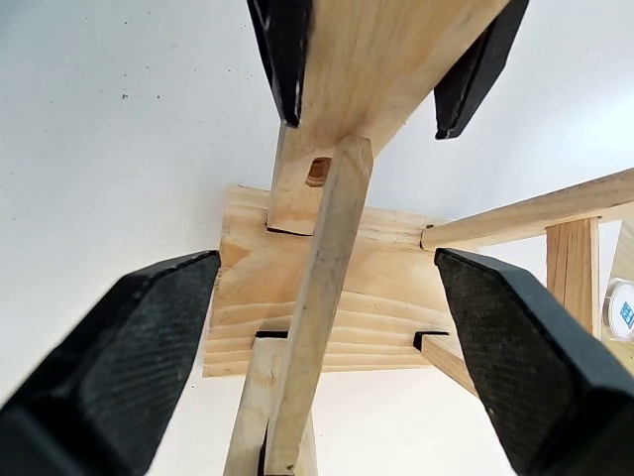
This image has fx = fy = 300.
Could you estimate how far the crossbar @ (317, 297) is from the camera? Answer in millimetres. No need to be exact.
85

Looking from the camera, how much further away is the spot at pixel (47, 276) than the spot at pixel (479, 373)? Answer in millimetres. No need to be exact.
124

Between the spot at pixel (325, 34) and the crossbar @ (317, 297), how far is it? Answer in millimetres. No need to be exact.
64

Estimate how far from the lens the spot at pixel (501, 34) is. Answer in millimetres. No need to be exact.
77

Along the viewing direction, how far away is the spot at pixel (73, 118)? Answer in millimetres. No need to be exact.
207

Quick one: depth of the spot at pixel (325, 34)? Answer in millimetres. No need to be exact.
67

